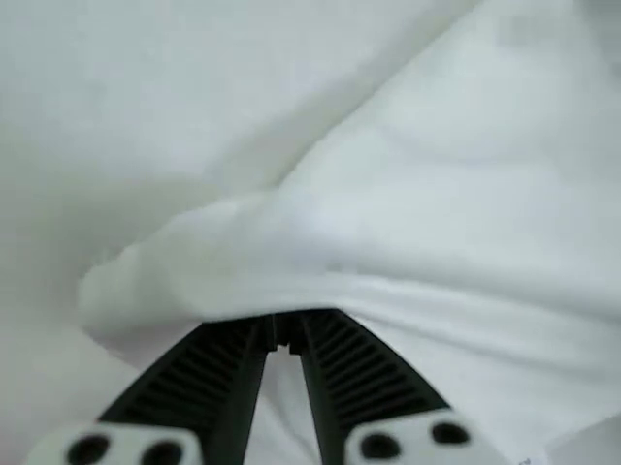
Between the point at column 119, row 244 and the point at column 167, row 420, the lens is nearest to the point at column 167, row 420.
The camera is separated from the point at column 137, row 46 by 100 millimeters.
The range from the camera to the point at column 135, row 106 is 107 millimeters.
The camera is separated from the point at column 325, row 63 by 106 millimeters.
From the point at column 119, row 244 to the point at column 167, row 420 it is 60 millimeters.
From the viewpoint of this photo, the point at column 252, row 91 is 107 millimeters away.
